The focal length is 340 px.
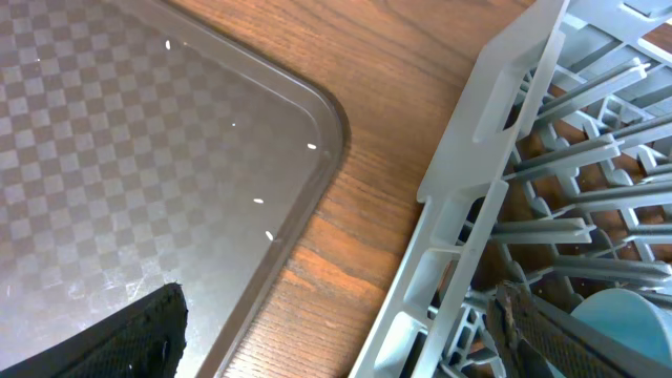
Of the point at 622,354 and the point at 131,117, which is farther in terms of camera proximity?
the point at 131,117

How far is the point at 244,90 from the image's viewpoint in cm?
26.1

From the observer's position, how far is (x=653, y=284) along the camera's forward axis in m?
0.187

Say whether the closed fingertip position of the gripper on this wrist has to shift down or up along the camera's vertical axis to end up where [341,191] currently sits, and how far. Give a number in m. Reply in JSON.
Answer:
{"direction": "up", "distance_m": 0.032}

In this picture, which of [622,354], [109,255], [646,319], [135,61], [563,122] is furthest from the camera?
[563,122]

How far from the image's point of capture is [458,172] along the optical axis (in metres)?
0.210

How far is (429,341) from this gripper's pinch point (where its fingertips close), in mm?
79

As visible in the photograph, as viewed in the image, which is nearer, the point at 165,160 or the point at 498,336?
the point at 498,336

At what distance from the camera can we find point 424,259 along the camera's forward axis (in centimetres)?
19.9

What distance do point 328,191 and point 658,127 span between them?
0.225 metres

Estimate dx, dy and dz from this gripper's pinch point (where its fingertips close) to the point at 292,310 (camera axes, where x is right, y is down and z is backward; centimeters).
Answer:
(-2.9, 5.3, -14.8)

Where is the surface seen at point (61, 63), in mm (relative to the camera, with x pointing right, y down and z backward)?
(-201, -92, -250)

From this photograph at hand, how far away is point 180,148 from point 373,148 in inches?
5.71

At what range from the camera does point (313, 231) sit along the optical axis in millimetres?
253

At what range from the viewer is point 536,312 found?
0.256 feet

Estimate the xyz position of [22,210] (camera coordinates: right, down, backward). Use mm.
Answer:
(-212, 16, -231)

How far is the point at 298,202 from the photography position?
25.2cm

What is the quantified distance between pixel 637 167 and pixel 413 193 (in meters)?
0.193

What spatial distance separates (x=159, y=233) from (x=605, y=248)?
323 mm

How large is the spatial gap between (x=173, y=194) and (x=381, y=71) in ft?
0.614

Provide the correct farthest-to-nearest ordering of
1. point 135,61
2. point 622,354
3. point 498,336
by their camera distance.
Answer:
point 135,61
point 498,336
point 622,354

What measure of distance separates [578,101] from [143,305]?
28.0 centimetres

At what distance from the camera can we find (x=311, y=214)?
0.255m

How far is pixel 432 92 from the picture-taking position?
0.281 m

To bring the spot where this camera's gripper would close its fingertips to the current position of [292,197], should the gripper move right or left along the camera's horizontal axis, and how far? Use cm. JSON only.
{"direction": "left", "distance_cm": 3.0}

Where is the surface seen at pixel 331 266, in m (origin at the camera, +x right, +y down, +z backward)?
(-0.001, 0.058, -0.251)

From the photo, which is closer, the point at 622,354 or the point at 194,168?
the point at 622,354
